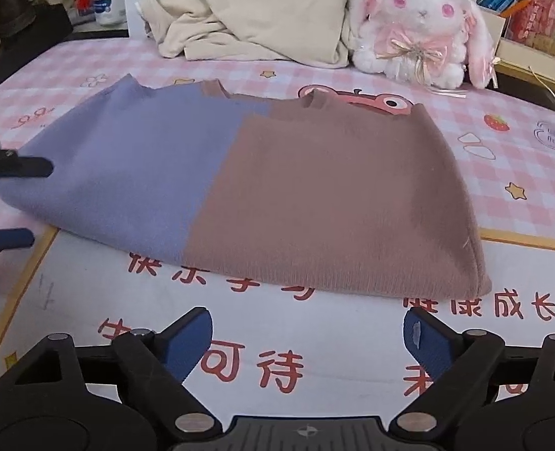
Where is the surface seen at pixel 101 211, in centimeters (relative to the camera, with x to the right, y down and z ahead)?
(-14.1, -1.1, 28.0)

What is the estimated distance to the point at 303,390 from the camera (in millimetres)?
205

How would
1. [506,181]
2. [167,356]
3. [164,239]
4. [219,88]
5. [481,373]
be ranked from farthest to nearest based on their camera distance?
[219,88] → [506,181] → [164,239] → [167,356] → [481,373]

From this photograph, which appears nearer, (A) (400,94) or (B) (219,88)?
(B) (219,88)

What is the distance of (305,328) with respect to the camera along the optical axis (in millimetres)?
231

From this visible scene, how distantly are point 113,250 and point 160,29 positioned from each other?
39.1 centimetres

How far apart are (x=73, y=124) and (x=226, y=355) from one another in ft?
0.905

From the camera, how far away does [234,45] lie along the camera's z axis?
482mm

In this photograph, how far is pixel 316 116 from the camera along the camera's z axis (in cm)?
37.1

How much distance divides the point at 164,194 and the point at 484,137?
14.18 inches

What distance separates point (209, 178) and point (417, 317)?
0.231 metres

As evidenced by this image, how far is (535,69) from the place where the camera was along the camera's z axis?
0.467 m

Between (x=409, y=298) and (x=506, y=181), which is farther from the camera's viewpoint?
(x=506, y=181)

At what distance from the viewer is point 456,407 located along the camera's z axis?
58mm

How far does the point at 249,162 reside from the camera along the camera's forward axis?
32.2cm

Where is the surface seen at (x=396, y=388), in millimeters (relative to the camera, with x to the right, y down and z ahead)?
(70, 98, 204)

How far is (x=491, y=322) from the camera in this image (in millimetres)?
233

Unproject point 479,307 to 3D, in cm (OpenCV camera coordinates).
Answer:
(14.6, 6.0, 24.2)

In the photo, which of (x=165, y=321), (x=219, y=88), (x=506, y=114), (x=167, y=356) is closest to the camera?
(x=167, y=356)

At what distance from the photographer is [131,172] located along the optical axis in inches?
12.18

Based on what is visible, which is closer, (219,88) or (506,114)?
(219,88)

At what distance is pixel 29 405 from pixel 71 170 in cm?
29.8

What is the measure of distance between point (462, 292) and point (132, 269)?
0.236 m
